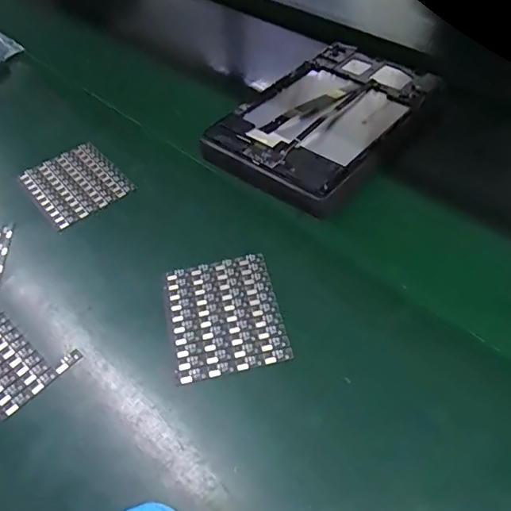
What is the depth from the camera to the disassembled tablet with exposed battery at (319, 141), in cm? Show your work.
Edge pixels: (201, 152), (439, 79)
Physical size parallel to the image plane ≈ 26.5 cm
Size in pixels = sqrt((439 - 201)^2 + (152 - 79)^2) = 249 px
Focal length ≈ 480 px
Depth = focal length * physical size / size in pixels = 480 * 26.5 / 249 = 51.1 cm
